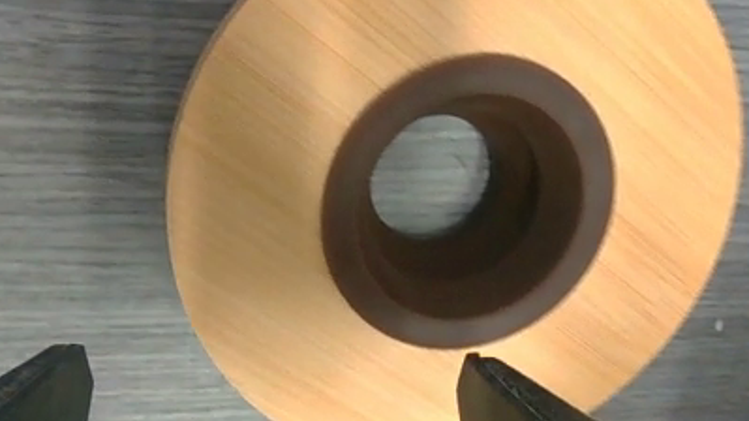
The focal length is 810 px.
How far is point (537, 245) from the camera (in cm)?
17.3
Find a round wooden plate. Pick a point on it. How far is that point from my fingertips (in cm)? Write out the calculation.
Where the fingertips would meet: pixel (267, 369), depth ≈ 14.9 cm
Round wooden plate: pixel (489, 4), depth ≈ 14.6 cm
Forward = object depth - fingertip depth = 14.6 - 14.9 = -0.3 cm
Right of the fingertips ≈ 4.0 cm
Down from the fingertips ≈ -6.6 cm
Straight-line distance = √(forward² + right² + down²) = √((-0.3)² + 4.0² + (-6.6)²) = 7.7 cm
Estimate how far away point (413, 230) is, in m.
0.19
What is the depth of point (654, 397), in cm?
22.0
